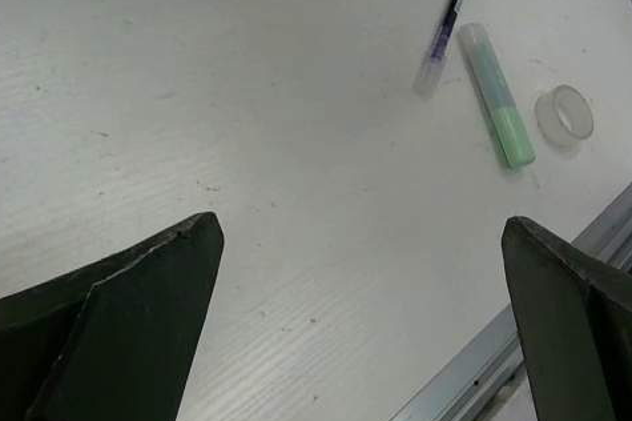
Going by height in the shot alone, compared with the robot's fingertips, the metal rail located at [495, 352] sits lower.
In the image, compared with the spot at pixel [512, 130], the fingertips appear lower.
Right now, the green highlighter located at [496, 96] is 0.272 metres from the gripper tips.
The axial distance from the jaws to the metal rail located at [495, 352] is 0.041 metres.
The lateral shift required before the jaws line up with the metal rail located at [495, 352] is 0.081 metres right.
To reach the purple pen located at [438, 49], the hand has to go right.
